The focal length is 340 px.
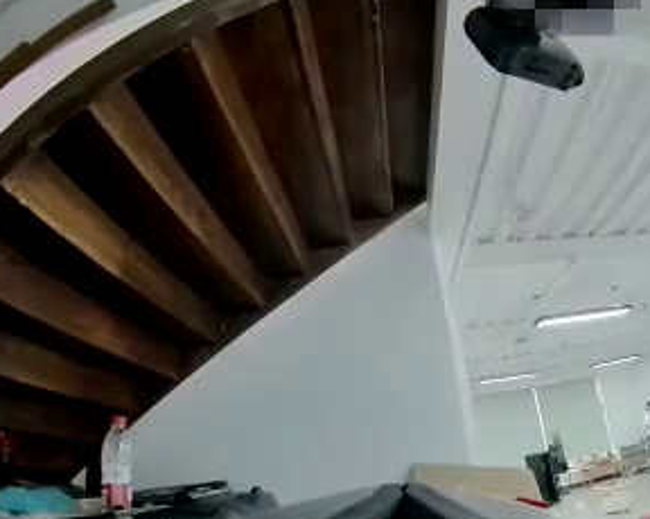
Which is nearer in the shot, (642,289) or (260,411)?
(260,411)

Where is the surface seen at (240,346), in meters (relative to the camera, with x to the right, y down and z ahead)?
(-0.423, 0.415, 1.648)

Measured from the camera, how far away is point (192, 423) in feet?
4.930

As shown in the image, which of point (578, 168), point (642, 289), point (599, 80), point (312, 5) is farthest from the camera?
point (642, 289)

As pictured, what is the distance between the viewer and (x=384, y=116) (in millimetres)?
1288

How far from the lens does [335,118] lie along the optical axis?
4.284 feet

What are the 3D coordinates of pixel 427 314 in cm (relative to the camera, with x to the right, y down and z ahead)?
(50.5, 27.0, 161.5)

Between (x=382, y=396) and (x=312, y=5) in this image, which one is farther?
(x=382, y=396)

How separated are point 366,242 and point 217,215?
0.804 m

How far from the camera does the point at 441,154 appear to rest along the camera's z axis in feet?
4.611

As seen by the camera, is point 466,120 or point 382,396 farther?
point 382,396

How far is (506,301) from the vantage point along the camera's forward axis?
3.020 m

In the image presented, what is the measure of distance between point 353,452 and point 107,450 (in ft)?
3.438

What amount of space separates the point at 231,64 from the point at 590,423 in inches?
233.89

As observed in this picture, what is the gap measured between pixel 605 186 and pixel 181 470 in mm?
2951

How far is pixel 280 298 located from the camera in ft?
5.573

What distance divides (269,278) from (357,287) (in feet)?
1.463

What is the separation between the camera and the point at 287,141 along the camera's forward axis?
1215 millimetres

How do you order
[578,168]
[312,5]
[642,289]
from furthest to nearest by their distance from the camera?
[642,289], [578,168], [312,5]

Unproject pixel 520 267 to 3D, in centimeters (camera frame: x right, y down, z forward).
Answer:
(156.8, 2.5, 247.1)

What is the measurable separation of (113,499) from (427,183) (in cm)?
173.5

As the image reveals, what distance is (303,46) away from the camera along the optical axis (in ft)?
3.086

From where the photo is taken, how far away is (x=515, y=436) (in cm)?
408.3
